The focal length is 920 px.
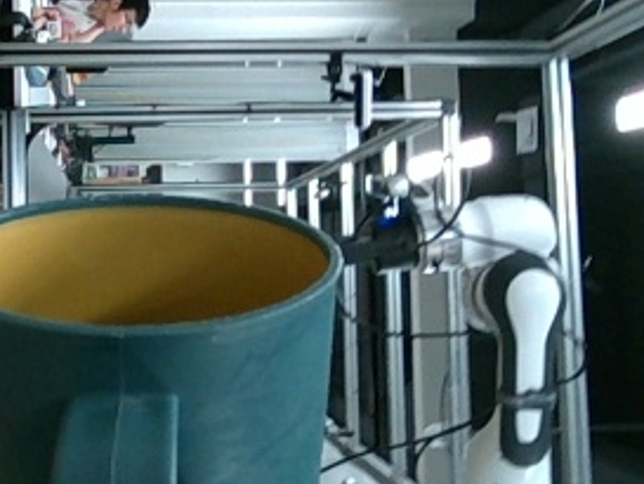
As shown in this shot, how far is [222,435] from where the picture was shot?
14.8cm

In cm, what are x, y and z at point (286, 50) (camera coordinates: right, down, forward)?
(-7.6, -39.4, 188.7)

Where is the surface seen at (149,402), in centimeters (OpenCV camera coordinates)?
(-2.7, 2.5, 13.9)

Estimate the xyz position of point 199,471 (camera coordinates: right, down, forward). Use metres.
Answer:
(-0.020, 0.037, 0.148)

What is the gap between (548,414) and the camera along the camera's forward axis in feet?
3.968

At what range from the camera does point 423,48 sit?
75.63 inches

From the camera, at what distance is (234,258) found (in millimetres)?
203

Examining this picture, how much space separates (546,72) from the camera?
195.0 cm

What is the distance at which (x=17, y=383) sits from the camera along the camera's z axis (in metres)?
0.143

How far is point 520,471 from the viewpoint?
123.3 centimetres

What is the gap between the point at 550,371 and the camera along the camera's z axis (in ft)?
3.943

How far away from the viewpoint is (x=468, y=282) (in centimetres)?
123.2

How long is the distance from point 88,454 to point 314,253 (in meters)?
0.070
